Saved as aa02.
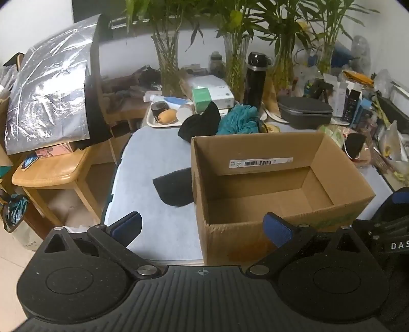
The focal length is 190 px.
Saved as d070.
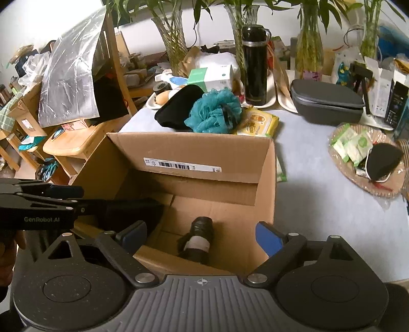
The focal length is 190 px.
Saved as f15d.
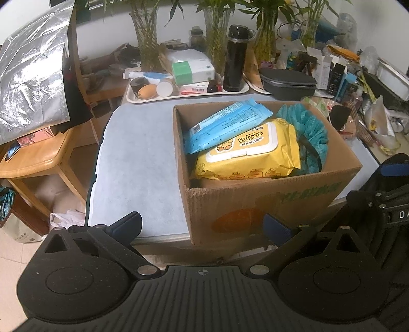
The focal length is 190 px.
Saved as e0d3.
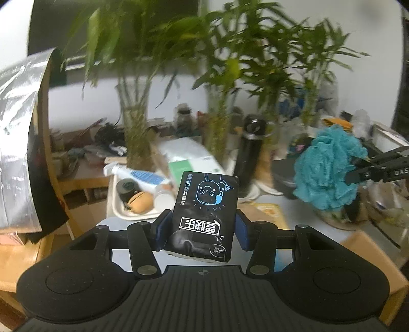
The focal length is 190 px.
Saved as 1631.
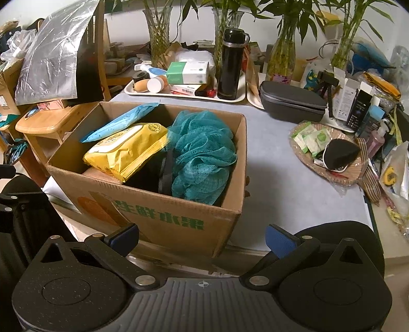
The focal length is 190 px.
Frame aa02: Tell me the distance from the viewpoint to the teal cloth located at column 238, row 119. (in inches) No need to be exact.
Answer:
Around 18 inches
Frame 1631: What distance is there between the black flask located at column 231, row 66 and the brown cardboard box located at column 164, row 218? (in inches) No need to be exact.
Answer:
Around 19 inches
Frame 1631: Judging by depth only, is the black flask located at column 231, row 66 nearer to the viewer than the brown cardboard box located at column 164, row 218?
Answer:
Nope
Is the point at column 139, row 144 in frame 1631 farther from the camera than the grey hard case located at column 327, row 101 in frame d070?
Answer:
Nope
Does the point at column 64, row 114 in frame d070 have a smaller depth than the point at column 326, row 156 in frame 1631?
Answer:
Nope
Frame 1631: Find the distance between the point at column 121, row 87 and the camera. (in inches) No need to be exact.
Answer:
Around 42 inches
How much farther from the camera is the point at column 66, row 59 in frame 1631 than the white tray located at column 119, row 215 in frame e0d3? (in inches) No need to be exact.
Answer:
4 inches
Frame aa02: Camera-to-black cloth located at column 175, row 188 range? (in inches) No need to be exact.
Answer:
Around 15 inches
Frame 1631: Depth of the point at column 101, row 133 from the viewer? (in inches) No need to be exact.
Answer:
Around 10 inches
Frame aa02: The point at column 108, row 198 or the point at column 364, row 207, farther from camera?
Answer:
The point at column 108, row 198
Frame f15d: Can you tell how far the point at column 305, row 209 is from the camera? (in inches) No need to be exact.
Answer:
Around 11 inches
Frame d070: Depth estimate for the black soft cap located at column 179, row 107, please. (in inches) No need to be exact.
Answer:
Around 17 inches
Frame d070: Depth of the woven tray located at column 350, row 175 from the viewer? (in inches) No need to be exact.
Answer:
Around 13 inches
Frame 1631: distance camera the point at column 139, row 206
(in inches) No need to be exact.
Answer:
Around 8 inches
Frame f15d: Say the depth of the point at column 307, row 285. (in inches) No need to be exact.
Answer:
Around 2 inches
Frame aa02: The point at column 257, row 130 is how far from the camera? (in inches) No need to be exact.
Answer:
Around 18 inches
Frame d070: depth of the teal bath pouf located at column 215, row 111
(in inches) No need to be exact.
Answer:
Around 15 inches
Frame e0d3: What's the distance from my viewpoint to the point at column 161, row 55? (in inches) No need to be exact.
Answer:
Around 16 inches
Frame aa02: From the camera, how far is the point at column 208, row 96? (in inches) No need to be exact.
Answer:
Around 23 inches
